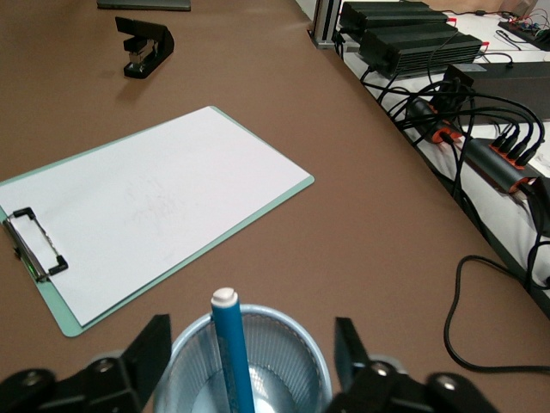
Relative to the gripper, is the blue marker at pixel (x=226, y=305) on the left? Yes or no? yes
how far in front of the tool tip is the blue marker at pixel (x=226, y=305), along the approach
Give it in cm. 1.2 centimeters
